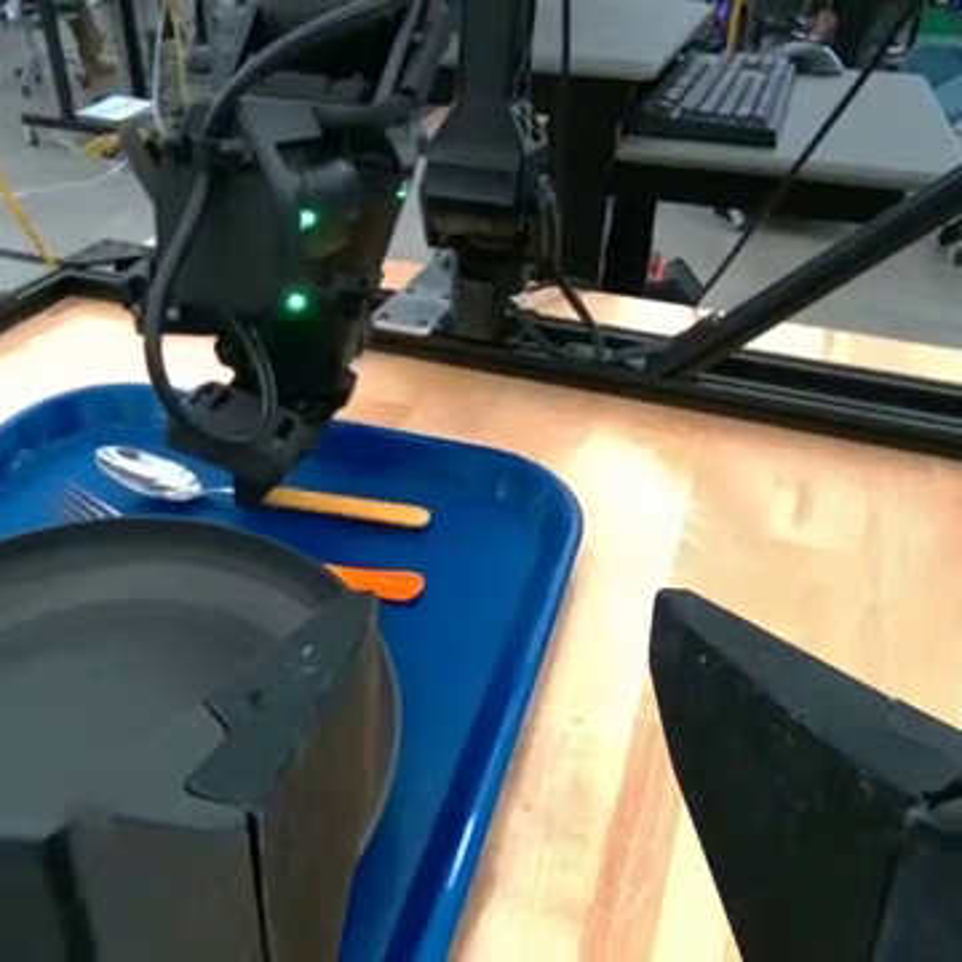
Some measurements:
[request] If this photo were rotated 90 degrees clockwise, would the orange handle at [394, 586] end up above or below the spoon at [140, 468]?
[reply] below
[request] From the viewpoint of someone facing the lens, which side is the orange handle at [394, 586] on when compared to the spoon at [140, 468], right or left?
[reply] left
